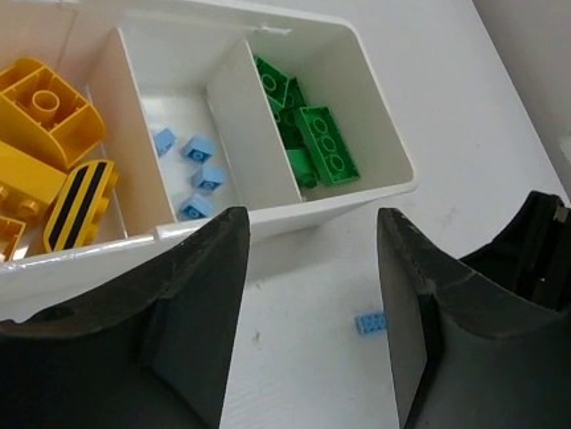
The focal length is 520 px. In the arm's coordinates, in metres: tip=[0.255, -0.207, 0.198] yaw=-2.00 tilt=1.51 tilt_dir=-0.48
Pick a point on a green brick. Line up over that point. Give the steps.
Green brick: pixel (324, 141)
Going straight down, the gripper lands at: (112, 359)
Offset right in the image: about 0.107 m
Offset up in the image: about 0.169 m
Image right, in the arm's axes = (cos(yaw), sin(yaw)) = (cos(-2.00), sin(-2.00)) = (-0.416, -0.909)
Image up, in the arm's axes = (-sin(yaw), cos(yaw)) = (0.909, -0.416)
Move = offset right * image right + offset up * image up = 0.107 * (-0.416, -0.909) + 0.169 * (0.909, -0.416) = (0.109, -0.168) m
New position = tip + move = (0.255, -0.207) + (0.109, -0.168) = (0.364, -0.375) m
Length of the move = sqrt(0.109^2 + (-0.168)^2) = 0.200 m
Lined up already (within 0.02 m)? 0.200 >= 0.02, so no
